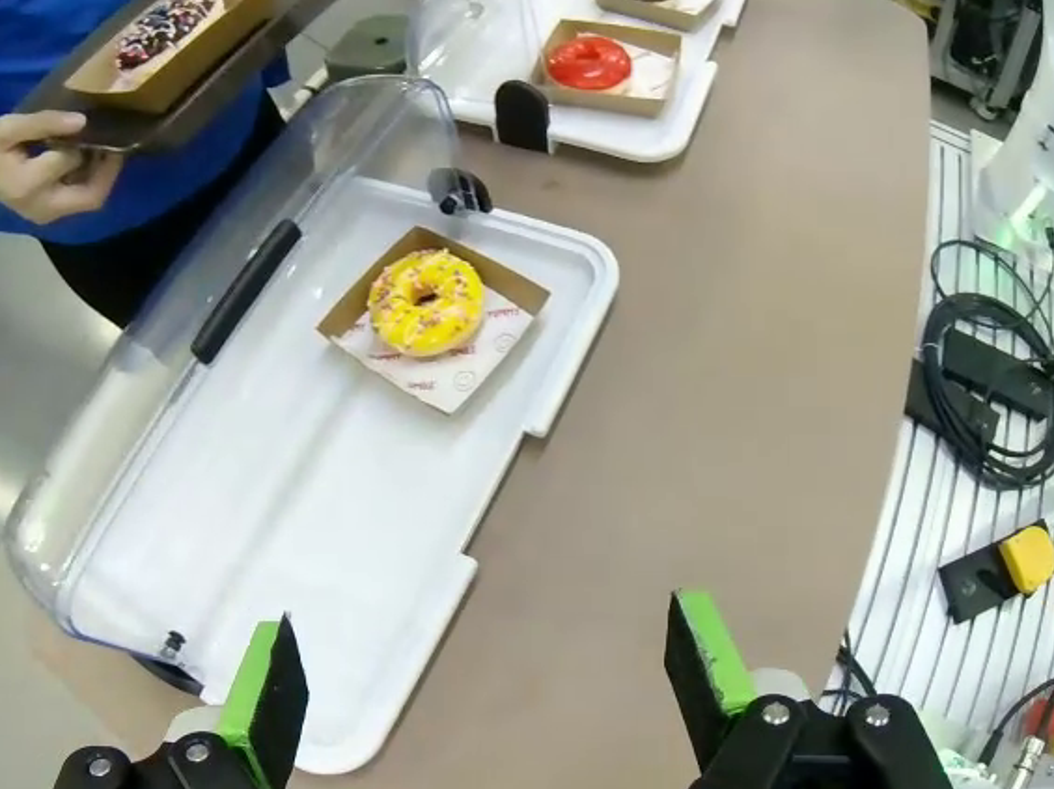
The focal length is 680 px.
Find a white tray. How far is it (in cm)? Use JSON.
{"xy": [291, 485], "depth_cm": 50.4}
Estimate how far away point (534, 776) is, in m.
0.394
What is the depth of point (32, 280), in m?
2.066
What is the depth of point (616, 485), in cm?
47.0
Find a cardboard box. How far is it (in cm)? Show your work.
Position in the image: (444, 383)
Endpoints: (388, 381), (473, 250)
Span in pixels = √((473 − 388)² + (381 − 250)²) = 156 px
True span ≈ 12.9 cm
Distance from the camera = focal length × true span ÷ span in pixels = 680 × 12.9 ÷ 156 = 56.2 cm
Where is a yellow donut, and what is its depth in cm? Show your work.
Position in the image: (428, 295)
Endpoints: (374, 323), (482, 282)
Span in pixels = √((482 − 374)² + (323 − 282)²) = 116 px
True span ≈ 9.1 cm
Distance from the camera = focal length × true span ÷ span in pixels = 680 × 9.1 ÷ 116 = 53.3 cm
